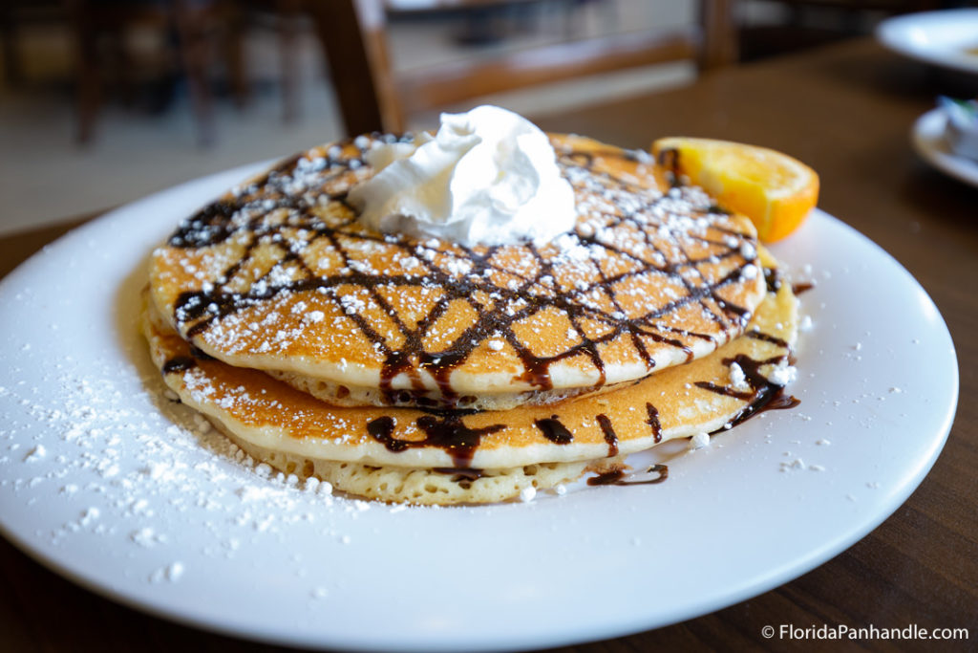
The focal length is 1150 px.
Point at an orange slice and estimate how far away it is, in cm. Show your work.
Position in the image: (744, 179)
Edges: (654, 141), (811, 208)
Size in the image = √((811 − 654)² + (208 − 141)²) = 171 px
True size ≈ 6.0 cm
Distance from the camera = focal length × true size / size in the image = 1150 × 6.0 / 171 = 40.4 cm
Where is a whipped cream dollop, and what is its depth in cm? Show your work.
Position in the image: (470, 182)
Edges: (350, 192), (567, 182)
Size in the image = √((567 − 350)² + (192 − 182)²) = 217 px
True size ≈ 6.5 cm
Distance from the camera = focal length × true size / size in the image = 1150 × 6.5 / 217 = 34.4 cm
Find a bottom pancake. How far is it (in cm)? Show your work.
Position in the image: (480, 435)
Edges: (181, 401), (774, 396)
Size in the image = √((774 − 181)² + (401 − 396)²) = 593 px
True size ≈ 15.5 cm
Distance from the camera = focal length × true size / size in the image = 1150 × 15.5 / 593 = 30.1 cm
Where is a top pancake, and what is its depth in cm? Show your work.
Position in the image: (454, 293)
Edges: (151, 283), (762, 283)
Size in the image = 762 − 151 = 611 px
True size ≈ 17.4 cm
Distance from the camera = focal length × true size / size in the image = 1150 × 17.4 / 611 = 32.7 cm
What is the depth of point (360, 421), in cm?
30.2
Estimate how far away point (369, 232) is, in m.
0.34
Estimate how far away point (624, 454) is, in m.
0.30
